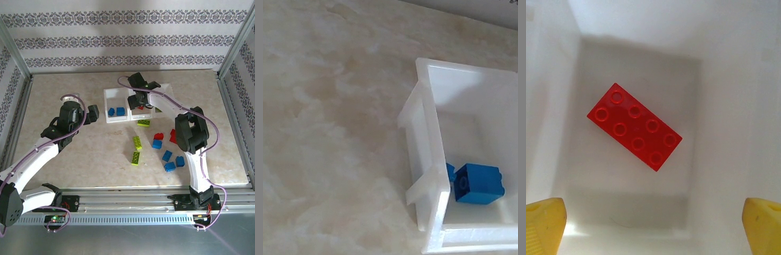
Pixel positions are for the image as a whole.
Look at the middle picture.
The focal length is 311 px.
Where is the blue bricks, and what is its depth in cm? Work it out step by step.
Location: (479, 182)
Edges: (475, 163), (475, 204)
Apparent size = 204 - 163 = 41 px
Physical size ≈ 4.4 cm
Distance from the camera = focal length * physical size / apparent size = 311 * 4.4 / 41 = 33.4 cm
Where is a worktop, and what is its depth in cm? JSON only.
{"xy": [275, 114], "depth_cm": 32.8}
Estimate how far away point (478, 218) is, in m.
0.328
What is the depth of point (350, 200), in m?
0.302
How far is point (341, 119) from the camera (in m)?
0.347
